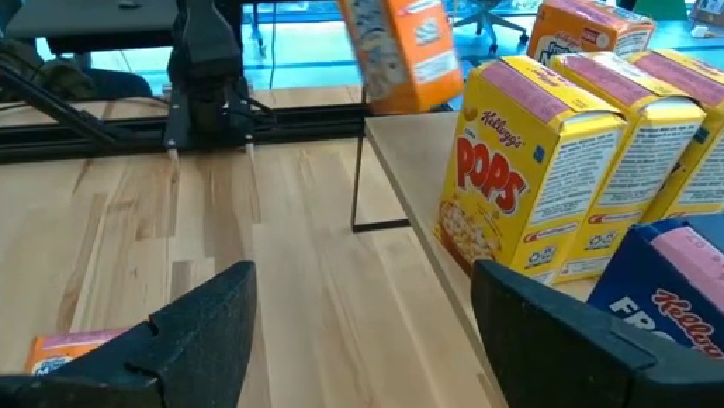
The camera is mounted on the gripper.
Question: Do you know how far the fingertips are from the blue box located at (x=681, y=284)?
1. 98 millimetres 2. 144 millimetres
Answer: 1

Question: In image space from the wrist cam, does the gripper go up or down toward the yellow box located at (x=537, y=131)?
1. up 2. down
Answer: 1

Question: Estimate the distance between the fingertips and the orange box located at (x=581, y=24).
1. 319 millimetres 2. 170 millimetres 3. 598 millimetres 4. 91 millimetres
Answer: 1

Question: How far should you strafe to line up with the yellow box located at (x=537, y=131)?
1. 86 millimetres to the right 2. 86 millimetres to the left
Answer: 1

Question: Compute the depth of the yellow box located at (x=537, y=131) in camera coordinates.
1. 102 millimetres 2. 432 millimetres 3. 50 millimetres 4. 210 millimetres
Answer: 4

